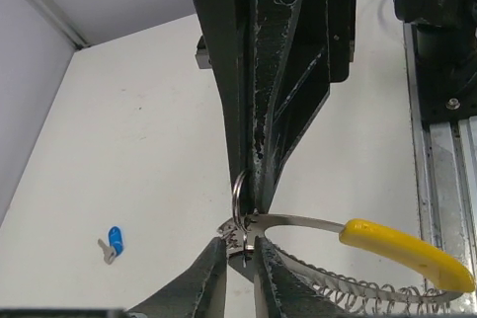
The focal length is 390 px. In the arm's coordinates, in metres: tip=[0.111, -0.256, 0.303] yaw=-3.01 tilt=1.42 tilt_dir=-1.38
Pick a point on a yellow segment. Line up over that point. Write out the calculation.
Yellow segment: pixel (410, 255)
Where the gripper would land: (245, 248)
Offset right in the image: about 0.059 m
Offset up in the image: about -0.004 m
Image right, in the arm's axes = (cos(yaw), sin(yaw)) = (cos(-3.01), sin(-3.01)) = (-0.991, -0.131)
Image up, in the arm's axes = (-sin(yaw), cos(yaw)) = (0.131, -0.991)
Move = offset right * image right + offset up * image up = 0.059 * (-0.991, -0.131) + (-0.004) * (0.131, -0.991) = (-0.059, -0.004) m
New position = tip + move = (0.111, -0.256) + (-0.059, -0.004) = (0.052, -0.260) m
Length of the move = sqrt((-0.059)^2 + (-0.004)^2) = 0.059 m
Already lined up (within 0.02 m)? 0.059 >= 0.02, so no
